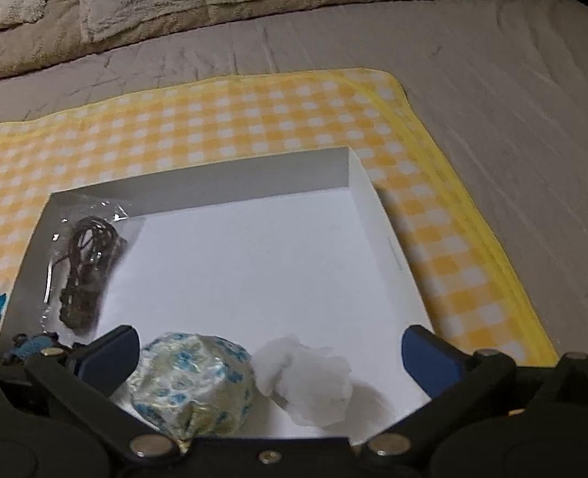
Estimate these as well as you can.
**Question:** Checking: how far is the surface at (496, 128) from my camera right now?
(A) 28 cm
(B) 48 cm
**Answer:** (B) 48 cm

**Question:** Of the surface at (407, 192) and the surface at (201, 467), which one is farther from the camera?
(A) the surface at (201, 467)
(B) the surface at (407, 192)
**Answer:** (B) the surface at (407, 192)

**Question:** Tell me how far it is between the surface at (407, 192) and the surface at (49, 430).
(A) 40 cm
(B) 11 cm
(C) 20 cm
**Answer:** (A) 40 cm

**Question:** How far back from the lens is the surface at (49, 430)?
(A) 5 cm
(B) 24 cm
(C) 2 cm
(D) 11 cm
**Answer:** (A) 5 cm

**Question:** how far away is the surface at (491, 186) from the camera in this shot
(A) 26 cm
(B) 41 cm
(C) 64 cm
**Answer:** (B) 41 cm

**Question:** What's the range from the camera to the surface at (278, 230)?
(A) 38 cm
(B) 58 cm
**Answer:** (A) 38 cm

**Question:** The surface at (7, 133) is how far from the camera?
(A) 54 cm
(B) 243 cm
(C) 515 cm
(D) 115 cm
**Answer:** (A) 54 cm

